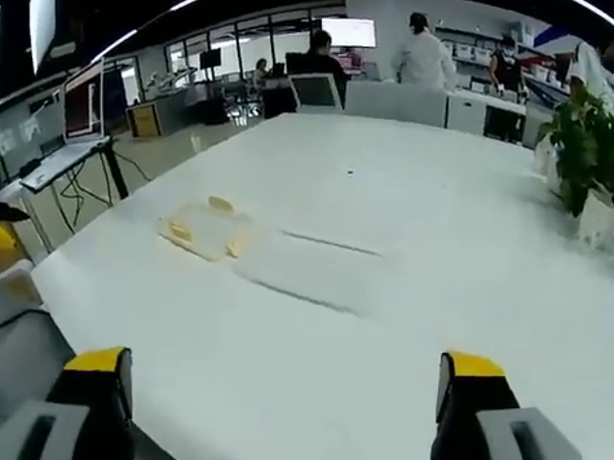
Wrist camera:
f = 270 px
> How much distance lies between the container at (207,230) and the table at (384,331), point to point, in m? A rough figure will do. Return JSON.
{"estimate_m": 0.32}
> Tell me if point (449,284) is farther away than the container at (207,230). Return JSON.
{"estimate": false}
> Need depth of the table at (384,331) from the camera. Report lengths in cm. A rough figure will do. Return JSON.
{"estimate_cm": 27}
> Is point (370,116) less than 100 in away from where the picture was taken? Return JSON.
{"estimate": true}
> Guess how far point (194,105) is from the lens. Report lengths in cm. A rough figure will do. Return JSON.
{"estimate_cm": 479}
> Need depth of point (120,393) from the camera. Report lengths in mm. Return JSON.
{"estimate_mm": 65}
